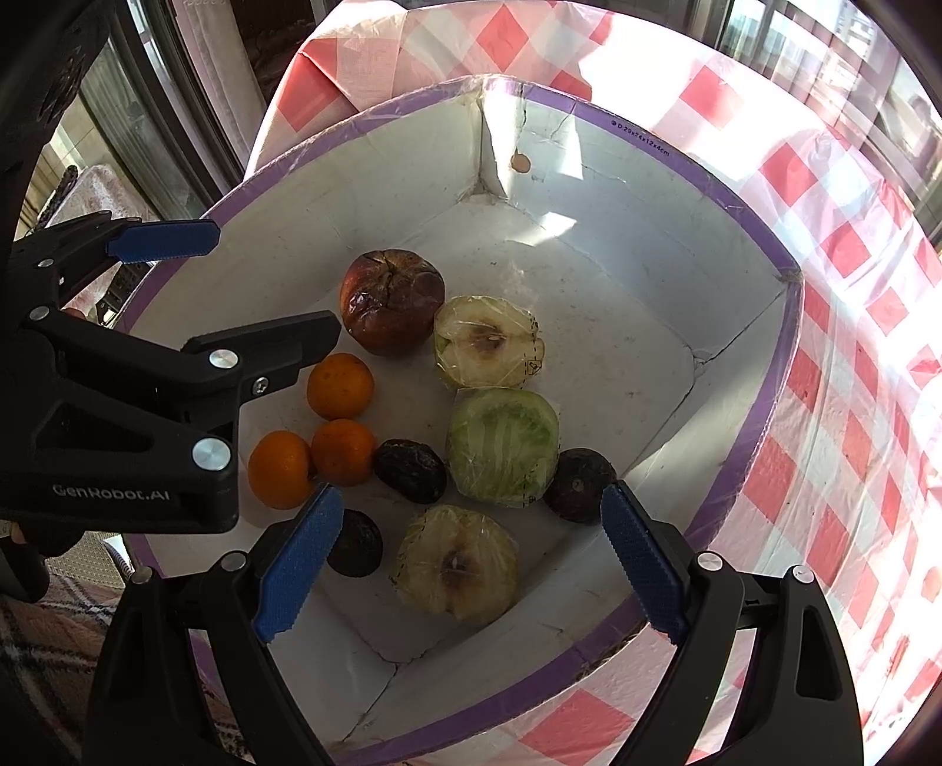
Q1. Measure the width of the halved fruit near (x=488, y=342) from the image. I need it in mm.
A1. Somewhere near 62 mm.

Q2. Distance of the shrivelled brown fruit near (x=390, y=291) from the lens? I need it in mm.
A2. 189 mm or so.

